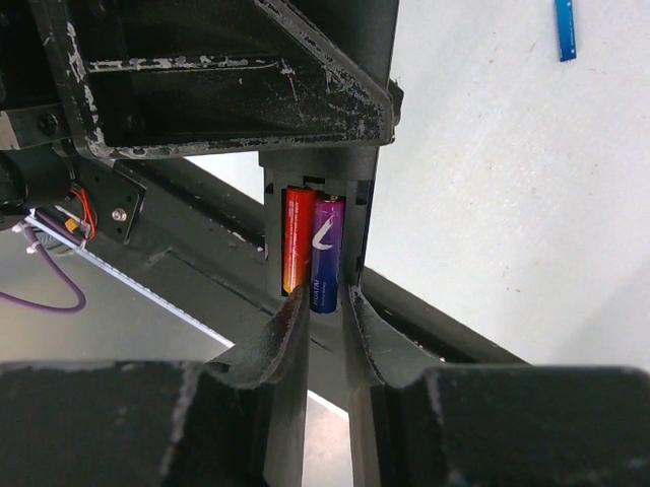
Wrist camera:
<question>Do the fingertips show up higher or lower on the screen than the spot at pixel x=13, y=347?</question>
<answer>In the photo, the fingertips appear higher than the spot at pixel x=13, y=347.</answer>
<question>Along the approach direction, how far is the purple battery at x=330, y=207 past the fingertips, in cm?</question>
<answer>Approx. 1.1 cm.</answer>
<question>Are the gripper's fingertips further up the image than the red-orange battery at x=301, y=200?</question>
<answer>No.</answer>
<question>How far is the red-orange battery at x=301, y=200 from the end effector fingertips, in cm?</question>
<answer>Looks like 3.8 cm.</answer>
